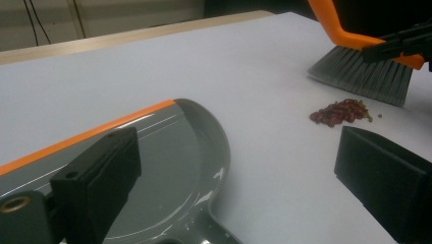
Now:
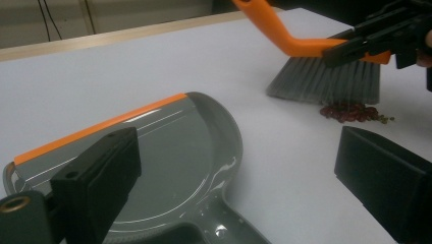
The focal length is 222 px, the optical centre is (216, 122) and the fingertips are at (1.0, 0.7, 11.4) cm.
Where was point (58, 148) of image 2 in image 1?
[45, 158]
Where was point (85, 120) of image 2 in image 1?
[72, 128]
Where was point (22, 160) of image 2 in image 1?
[9, 169]
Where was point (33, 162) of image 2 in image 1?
[20, 171]
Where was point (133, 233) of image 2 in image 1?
out of view
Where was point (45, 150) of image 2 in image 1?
[31, 160]
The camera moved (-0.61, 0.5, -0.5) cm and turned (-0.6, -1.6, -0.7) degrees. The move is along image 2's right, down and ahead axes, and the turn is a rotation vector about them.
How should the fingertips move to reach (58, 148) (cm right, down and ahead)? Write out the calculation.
In image 1: (45, 158)
Lens distortion: small
Corrected for the turn = (45, 158) rotated by (0.6, 1.6, 0.7) degrees = (55, 153)
Shift in y = 153 - 148 = 5 px, too small to triangulate
Depth by eye ≈ 19.6 cm
Right of the camera ≈ -14.1 cm
Down from the camera ≈ 2.4 cm
From the fingertips = (right, down, depth) - fingertips = (-14.1, 2.4, 19.6) - (1.0, 0.7, 11.4) = (-15.1, 1.7, 8.2) cm
Is that point where the fingertips would close? no
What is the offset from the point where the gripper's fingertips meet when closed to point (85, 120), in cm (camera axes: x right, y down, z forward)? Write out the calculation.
In image 1: (72, 128)
Lens distortion: small
Corrected for the turn = (72, 128) rotated by (0.6, 1.6, 0.7) degrees = (81, 124)
Shift in x = 81 - 85 = -4 px, too small to triangulate
Depth by eye ≈ 23.4 cm
Right of the camera ≈ -14.0 cm
Down from the camera ≈ -0.2 cm
From the fingertips = (right, down, depth) - fingertips = (-14.0, -0.2, 23.4) - (1.0, 0.7, 11.4) = (-15.0, -0.9, 12.0) cm
Is that point where the fingertips would close? no
